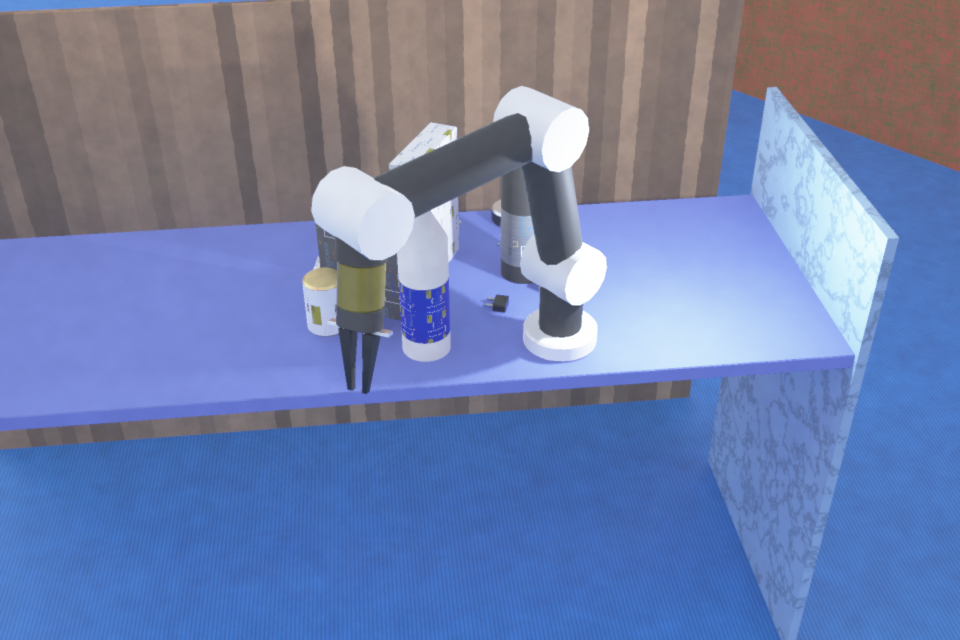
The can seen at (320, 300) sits 196 cm from the camera.
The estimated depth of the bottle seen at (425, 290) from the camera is 186 cm.
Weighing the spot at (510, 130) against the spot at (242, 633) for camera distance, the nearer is the spot at (510, 130).
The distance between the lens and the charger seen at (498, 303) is 207 cm.
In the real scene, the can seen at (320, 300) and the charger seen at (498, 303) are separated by 34 cm, point to point.
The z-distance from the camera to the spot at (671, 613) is 252 cm.
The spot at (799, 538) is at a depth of 230 cm.
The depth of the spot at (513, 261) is 213 cm.
